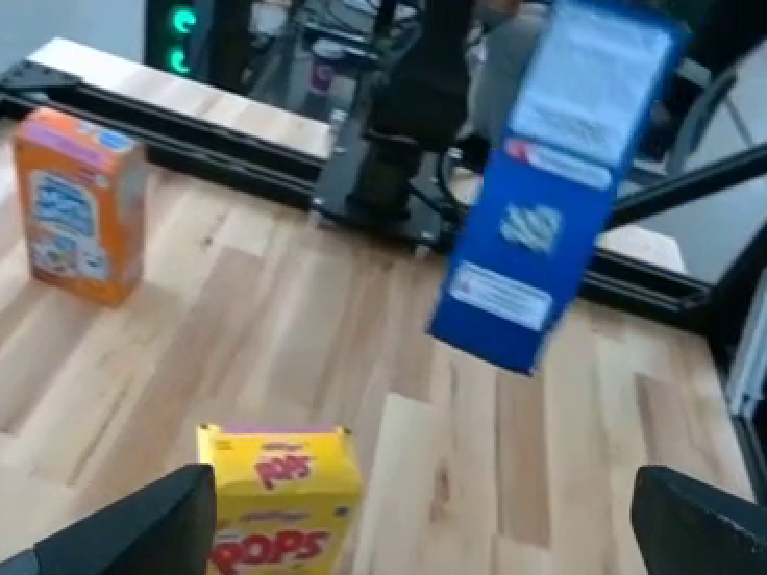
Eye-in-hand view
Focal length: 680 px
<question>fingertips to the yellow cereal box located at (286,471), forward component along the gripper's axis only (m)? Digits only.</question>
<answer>0.171</answer>
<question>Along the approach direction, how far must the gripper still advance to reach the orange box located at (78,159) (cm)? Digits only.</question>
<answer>35.0</answer>
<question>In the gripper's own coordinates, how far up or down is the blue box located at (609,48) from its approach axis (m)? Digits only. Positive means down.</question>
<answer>-0.081</answer>
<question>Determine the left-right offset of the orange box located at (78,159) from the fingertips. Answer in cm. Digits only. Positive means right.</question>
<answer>-19.7</answer>
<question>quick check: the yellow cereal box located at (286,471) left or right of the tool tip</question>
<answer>left</answer>
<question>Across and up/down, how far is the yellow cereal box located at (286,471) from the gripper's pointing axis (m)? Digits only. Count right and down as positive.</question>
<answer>[-0.048, 0.085]</answer>
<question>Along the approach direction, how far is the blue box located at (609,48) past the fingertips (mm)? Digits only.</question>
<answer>137</answer>
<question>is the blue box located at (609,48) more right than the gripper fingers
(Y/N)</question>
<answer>Y.</answer>
